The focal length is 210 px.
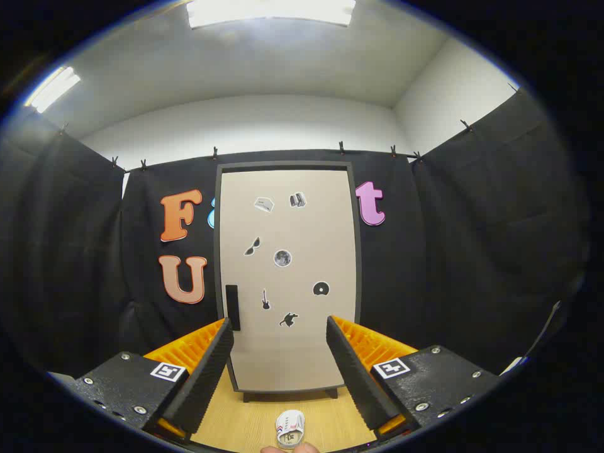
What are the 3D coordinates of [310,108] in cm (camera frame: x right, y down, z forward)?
(12.2, -138.1, 177.9)

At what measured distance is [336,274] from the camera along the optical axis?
49.2cm

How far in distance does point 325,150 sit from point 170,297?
1323 millimetres

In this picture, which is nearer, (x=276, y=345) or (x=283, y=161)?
(x=276, y=345)

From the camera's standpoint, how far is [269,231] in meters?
0.494

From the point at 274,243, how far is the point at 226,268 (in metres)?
0.136

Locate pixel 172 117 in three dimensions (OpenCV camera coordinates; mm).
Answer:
(-1364, -1408, 1606)

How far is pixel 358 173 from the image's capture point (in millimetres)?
1150

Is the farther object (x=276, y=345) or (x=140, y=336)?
(x=140, y=336)

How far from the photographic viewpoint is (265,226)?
496 mm

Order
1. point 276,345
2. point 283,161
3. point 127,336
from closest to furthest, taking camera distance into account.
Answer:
point 276,345
point 283,161
point 127,336

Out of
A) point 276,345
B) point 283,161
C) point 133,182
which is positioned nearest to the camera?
point 276,345

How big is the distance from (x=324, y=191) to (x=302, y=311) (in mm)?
354

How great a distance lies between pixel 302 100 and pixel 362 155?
124.0 cm

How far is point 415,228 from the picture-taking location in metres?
1.086

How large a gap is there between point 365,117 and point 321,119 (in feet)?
1.647

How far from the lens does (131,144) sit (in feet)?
4.873

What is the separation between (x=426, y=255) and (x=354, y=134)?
1.383 m

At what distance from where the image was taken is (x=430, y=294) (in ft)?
3.134

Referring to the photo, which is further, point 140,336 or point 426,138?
point 426,138

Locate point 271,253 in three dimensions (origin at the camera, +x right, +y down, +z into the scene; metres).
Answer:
(-0.072, 0.075, 0.483)

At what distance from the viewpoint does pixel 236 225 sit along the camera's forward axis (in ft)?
1.596

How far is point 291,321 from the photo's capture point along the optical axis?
455 mm
